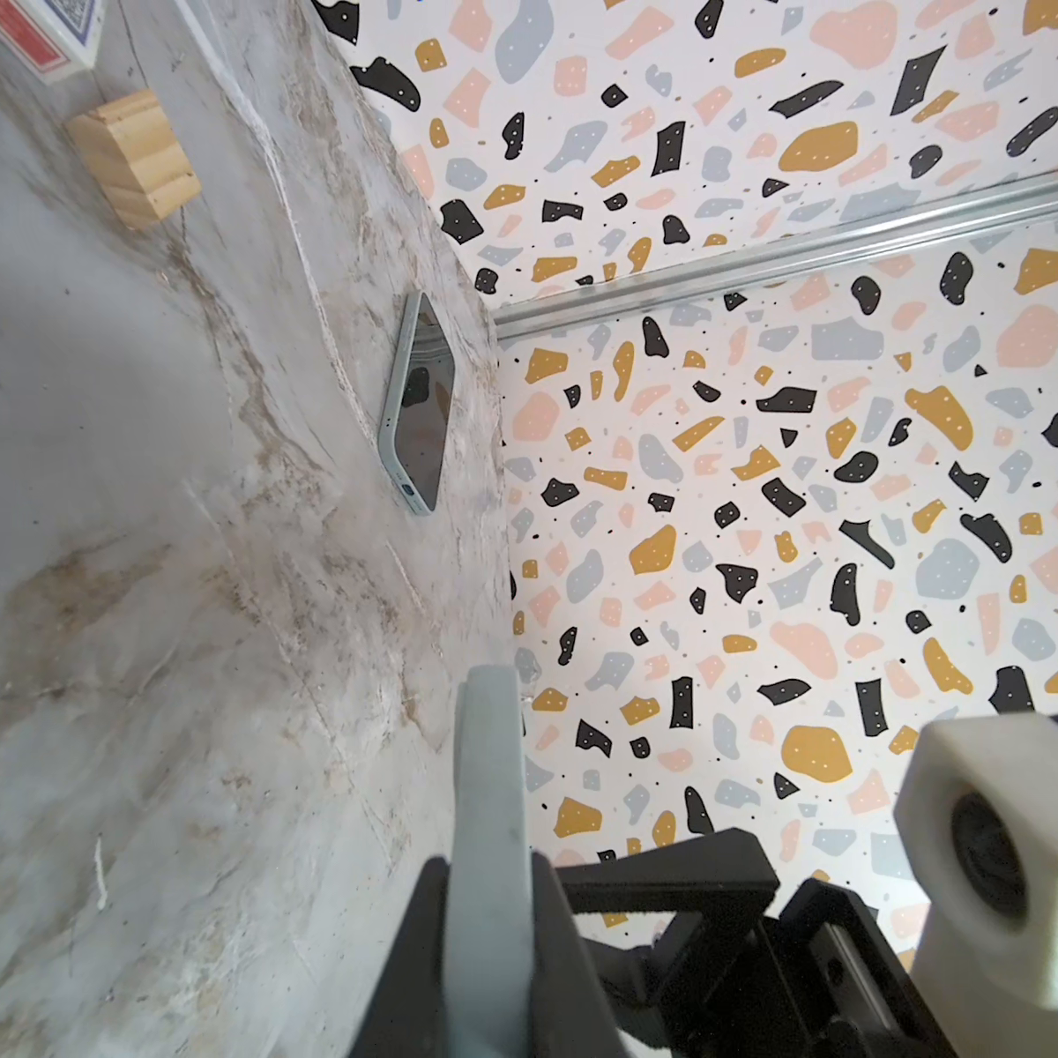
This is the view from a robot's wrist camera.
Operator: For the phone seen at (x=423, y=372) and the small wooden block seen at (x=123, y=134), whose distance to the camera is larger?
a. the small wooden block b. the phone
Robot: b.
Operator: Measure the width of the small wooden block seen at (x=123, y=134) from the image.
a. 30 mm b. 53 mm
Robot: a.
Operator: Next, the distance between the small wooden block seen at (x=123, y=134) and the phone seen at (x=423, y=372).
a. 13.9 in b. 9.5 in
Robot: b.
